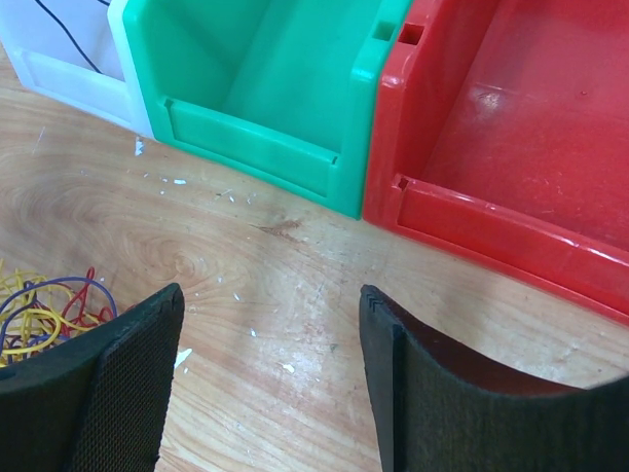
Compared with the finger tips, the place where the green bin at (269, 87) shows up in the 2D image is higher.
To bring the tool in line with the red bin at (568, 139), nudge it right.
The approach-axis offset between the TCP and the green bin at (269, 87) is 14.3 centimeters.
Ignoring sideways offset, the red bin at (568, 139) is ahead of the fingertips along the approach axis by 7.4 centimeters.
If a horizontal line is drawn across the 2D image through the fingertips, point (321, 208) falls above it.
